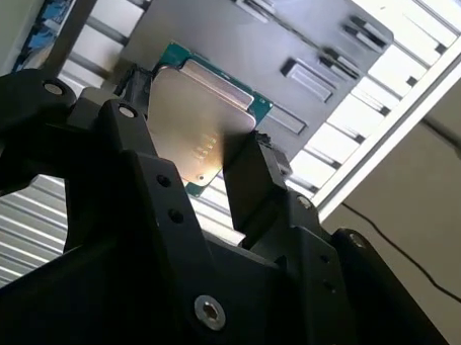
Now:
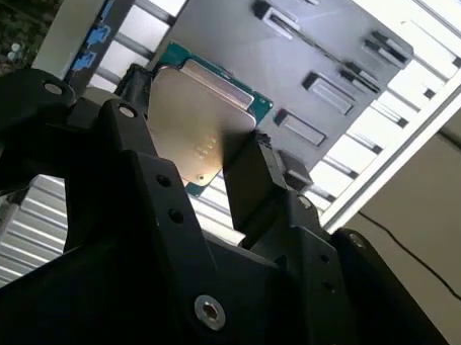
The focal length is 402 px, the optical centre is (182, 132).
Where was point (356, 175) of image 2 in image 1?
[338, 165]
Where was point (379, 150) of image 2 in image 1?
[361, 139]
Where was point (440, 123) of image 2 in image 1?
[423, 112]
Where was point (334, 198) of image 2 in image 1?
[317, 189]
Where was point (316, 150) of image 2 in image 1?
[296, 138]
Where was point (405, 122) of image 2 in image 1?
[388, 111]
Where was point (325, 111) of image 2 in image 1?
[305, 99]
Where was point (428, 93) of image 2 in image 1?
[410, 81]
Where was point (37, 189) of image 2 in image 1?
hidden
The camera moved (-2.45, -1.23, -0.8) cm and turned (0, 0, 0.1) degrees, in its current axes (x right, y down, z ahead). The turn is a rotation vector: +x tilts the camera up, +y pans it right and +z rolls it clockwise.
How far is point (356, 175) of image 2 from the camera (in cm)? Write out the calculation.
Same point in image 1: (338, 165)
Lens distortion: small
With the camera's turn undone = (338, 165) rotated by (0, 0, -0.1) degrees = (338, 165)
Disparity in x = 338 - 356 = -18 px
Pixels from centre = 338 - 182 = 156 px
Depth = (focal length * move right - pixels from centre * move ahead) / disparity = (402 * (-2.45) - 156 * (-0.8)) / (-18) = (-984.9 - (-124.8)) / (-18) = -860.1 / (-18) = 47.8 cm
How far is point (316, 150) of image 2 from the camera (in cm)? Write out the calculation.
Same point in image 1: (296, 138)
Lens distortion: small
With the camera's turn undone = (296, 138) rotated by (0, 0, -0.1) degrees = (296, 138)
Disparity in x = 296 - 316 = -20 px
Pixels from centre = 296 - 182 = 114 px
Depth = (focal length * move right - pixels from centre * move ahead) / disparity = (402 * (-2.45) - 114 * (-0.8)) / (-20) = (-984.9 - (-91.2)) / (-20) = -893.7 / (-20) = 44.7 cm
